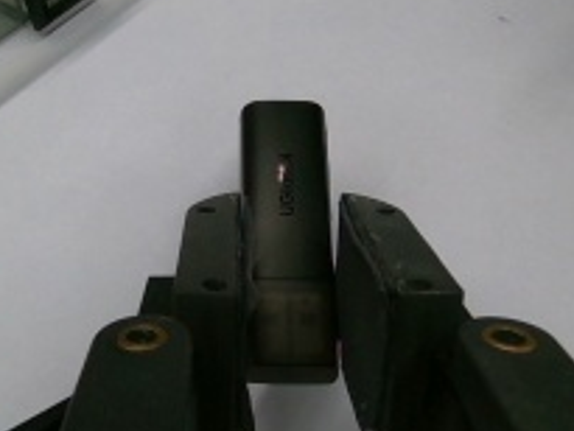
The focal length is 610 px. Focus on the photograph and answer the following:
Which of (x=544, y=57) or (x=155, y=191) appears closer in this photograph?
(x=155, y=191)

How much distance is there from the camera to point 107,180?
0.506ft

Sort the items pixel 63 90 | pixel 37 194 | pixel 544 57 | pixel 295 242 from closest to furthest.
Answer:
pixel 295 242 < pixel 37 194 < pixel 63 90 < pixel 544 57

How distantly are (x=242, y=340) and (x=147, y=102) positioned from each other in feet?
0.353

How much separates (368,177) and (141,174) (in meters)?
0.059

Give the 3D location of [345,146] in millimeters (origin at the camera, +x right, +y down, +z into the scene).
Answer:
(16, -18, 167)

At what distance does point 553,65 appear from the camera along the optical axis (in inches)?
7.63

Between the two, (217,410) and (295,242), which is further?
(295,242)

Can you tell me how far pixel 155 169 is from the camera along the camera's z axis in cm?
15.8

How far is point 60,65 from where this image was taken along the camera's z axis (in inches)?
7.06

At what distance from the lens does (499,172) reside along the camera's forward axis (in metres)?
0.166

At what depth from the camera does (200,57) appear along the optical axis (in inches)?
7.30

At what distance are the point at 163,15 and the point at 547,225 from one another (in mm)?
130

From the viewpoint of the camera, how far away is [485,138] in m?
0.173

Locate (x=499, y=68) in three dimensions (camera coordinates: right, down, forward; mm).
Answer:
(64, -44, 191)

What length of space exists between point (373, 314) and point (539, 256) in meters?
0.084

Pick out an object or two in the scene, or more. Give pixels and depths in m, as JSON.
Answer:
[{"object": "small black stick", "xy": [284, 211], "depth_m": 0.103}]

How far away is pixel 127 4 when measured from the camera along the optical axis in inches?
7.83
